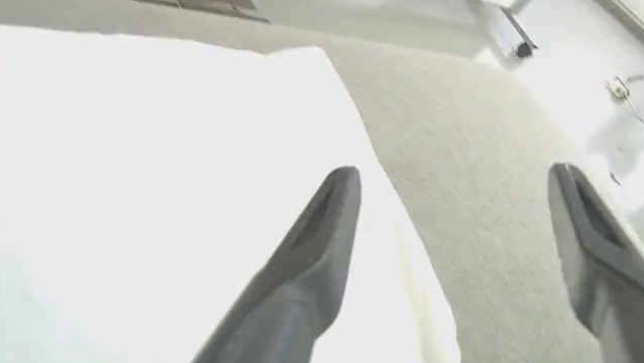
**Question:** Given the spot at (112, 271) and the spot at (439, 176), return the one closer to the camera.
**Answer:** spot at (112, 271)

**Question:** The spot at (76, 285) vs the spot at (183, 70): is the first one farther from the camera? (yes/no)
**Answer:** no

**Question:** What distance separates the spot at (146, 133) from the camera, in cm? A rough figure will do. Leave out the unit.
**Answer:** 30

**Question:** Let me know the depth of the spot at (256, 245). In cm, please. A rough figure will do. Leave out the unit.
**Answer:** 29

